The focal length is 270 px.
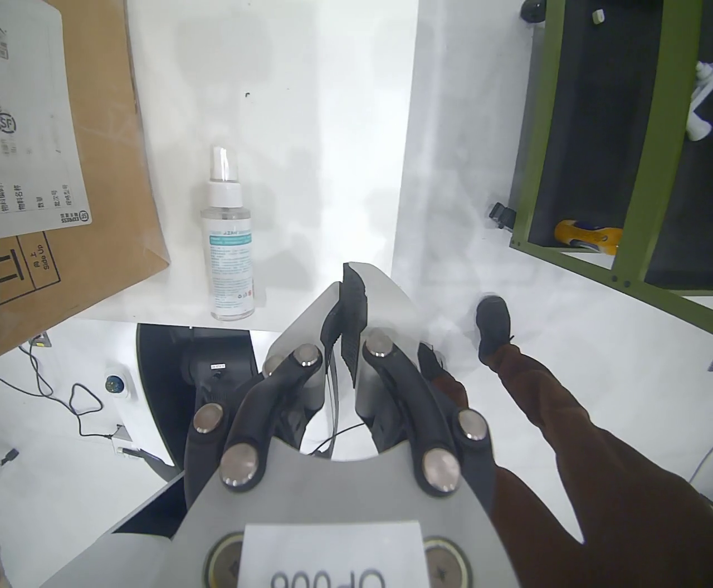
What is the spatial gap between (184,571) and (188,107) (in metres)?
0.28

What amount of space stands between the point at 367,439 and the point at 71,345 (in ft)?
4.11

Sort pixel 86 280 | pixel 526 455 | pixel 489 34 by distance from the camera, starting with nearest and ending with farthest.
pixel 86 280 < pixel 489 34 < pixel 526 455

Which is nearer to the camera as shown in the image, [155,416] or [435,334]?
[155,416]

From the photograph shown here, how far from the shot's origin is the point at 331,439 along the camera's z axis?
28.08 inches

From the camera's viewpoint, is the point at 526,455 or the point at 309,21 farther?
the point at 526,455

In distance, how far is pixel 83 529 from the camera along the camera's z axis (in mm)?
1471

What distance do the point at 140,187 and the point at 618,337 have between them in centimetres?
146.4

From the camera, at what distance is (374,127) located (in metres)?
0.21

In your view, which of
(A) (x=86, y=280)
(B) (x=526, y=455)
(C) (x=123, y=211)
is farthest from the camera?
(B) (x=526, y=455)

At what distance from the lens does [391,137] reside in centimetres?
21.3

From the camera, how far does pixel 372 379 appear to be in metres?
0.09

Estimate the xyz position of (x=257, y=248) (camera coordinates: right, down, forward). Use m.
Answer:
(-0.082, -0.035, 0.250)

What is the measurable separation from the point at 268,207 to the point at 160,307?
0.522ft

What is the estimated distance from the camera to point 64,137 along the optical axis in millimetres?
152

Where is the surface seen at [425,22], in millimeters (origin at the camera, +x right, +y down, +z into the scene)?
(209, -677, 639)

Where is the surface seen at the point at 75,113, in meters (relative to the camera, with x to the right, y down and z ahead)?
(-0.173, -0.111, 0.157)

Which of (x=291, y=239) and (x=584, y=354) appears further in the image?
(x=584, y=354)

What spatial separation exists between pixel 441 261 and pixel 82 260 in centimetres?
83.6

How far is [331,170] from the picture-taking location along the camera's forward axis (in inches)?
8.80

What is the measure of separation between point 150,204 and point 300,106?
0.15m

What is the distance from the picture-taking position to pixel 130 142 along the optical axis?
206 millimetres

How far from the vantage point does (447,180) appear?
77.7 centimetres
